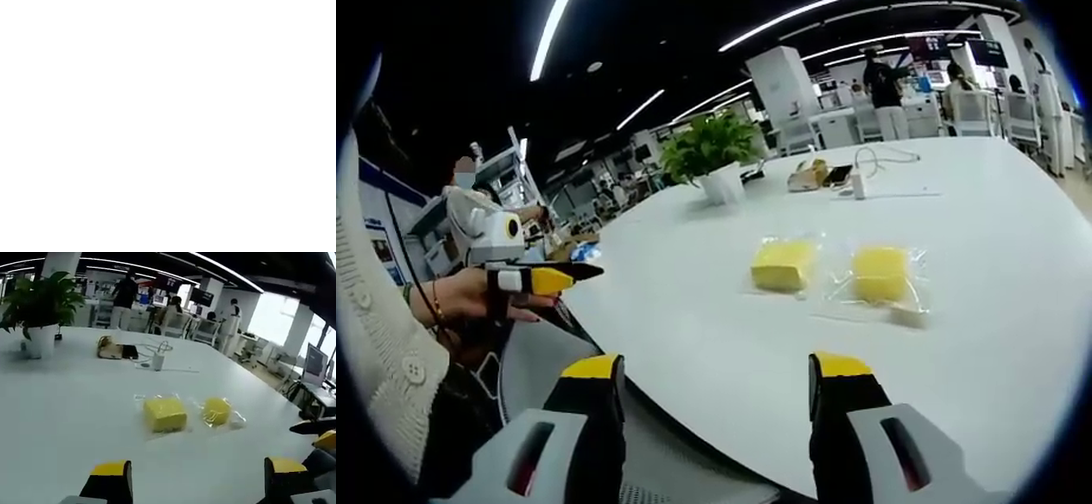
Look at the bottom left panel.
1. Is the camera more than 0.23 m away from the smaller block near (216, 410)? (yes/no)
yes
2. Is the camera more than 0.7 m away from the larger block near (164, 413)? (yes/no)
no
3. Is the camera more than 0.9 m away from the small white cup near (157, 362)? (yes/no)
no
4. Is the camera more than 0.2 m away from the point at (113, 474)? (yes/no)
no
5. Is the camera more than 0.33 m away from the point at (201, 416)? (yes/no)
yes
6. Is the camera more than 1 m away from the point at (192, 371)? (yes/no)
no
